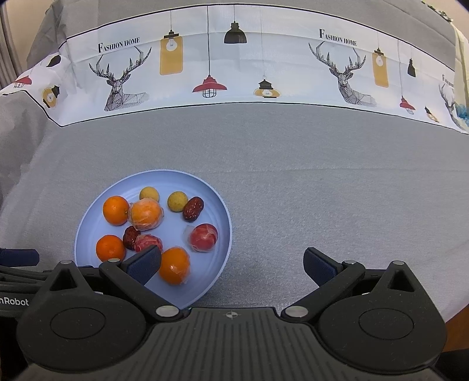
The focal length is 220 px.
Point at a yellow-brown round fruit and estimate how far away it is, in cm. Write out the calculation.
Location: (178, 200)
Edges: (171, 210), (182, 192)
Size in pixels = √((182 - 171)² + (210 - 192)²) = 21 px
True size ≈ 2.6 cm
Depth = focal length · true size / size in pixels = 220 · 2.6 / 21 = 27.2 cm
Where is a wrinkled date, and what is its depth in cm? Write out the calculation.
Location: (194, 205)
Edges: (186, 220), (199, 197)
Size in pixels = √((199 - 186)² + (220 - 197)²) = 26 px
True size ≈ 3.1 cm
Depth = focal length · true size / size in pixels = 220 · 3.1 / 26 = 26.2 cm
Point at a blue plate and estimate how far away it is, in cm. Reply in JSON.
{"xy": [207, 266], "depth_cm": 21.6}
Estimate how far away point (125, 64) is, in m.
0.45
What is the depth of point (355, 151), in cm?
34.2
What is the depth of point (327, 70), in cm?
46.1
